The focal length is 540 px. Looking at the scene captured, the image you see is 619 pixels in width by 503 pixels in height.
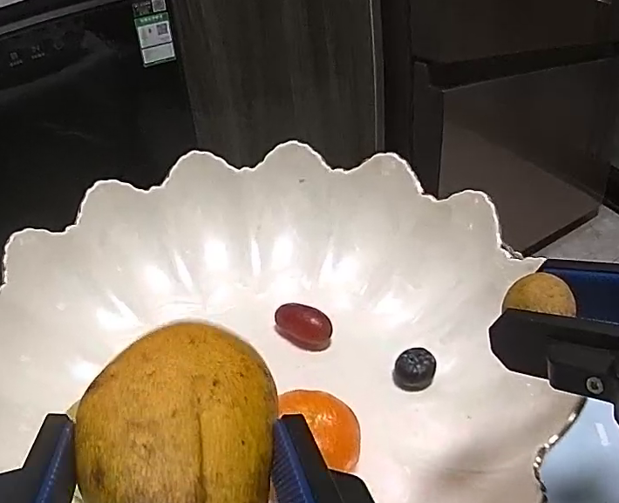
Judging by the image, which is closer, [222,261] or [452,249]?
[452,249]

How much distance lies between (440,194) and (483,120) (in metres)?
0.145

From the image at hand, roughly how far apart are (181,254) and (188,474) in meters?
0.233

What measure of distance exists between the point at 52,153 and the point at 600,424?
63.4 centimetres

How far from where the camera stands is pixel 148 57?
62.1cm

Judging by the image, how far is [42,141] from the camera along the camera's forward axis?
592mm

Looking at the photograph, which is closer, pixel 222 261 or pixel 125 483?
pixel 125 483

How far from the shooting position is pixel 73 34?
55.3cm

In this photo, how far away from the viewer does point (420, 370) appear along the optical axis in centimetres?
25.2

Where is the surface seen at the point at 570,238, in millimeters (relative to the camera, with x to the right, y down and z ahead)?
(663, -42, 1234)

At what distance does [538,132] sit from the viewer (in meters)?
0.950

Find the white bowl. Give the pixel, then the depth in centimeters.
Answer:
(233, 240), 33.0 centimeters

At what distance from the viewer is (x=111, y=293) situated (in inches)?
11.47

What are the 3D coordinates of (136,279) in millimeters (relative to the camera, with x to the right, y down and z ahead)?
(-101, 16, 302)

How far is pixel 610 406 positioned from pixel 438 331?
0.350 ft

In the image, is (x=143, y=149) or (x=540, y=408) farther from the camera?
(x=143, y=149)

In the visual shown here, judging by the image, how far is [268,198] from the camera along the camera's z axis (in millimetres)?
334

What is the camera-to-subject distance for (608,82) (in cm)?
104.7
